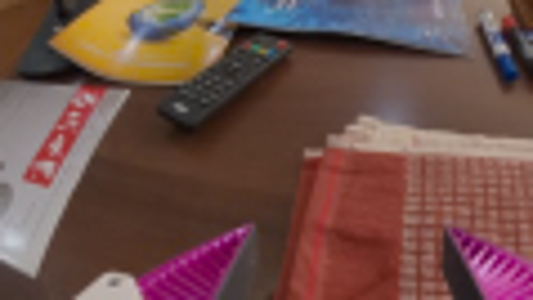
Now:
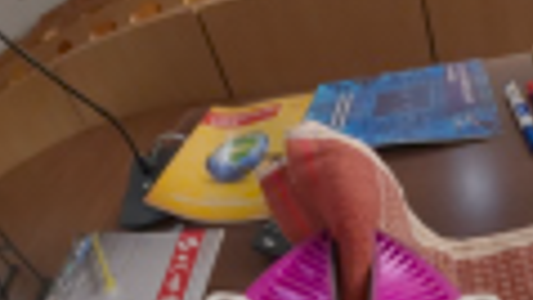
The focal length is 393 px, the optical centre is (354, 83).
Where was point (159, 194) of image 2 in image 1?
[67, 40]
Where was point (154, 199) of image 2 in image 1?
[61, 44]
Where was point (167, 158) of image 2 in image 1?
[88, 5]
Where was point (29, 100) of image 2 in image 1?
out of view
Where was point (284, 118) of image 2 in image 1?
out of view
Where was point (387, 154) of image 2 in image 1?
[338, 45]
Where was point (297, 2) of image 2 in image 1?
out of view
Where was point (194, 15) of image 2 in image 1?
out of view
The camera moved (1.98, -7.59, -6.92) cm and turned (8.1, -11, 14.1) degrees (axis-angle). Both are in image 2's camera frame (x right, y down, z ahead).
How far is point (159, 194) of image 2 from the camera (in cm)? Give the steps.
Match in image 1: (67, 40)
Lens distortion: too large to triangulate
Depth ≈ 46.4 cm
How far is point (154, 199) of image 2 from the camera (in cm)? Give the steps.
Match in image 1: (61, 44)
Lens distortion: too large to triangulate
Depth ≈ 45.5 cm
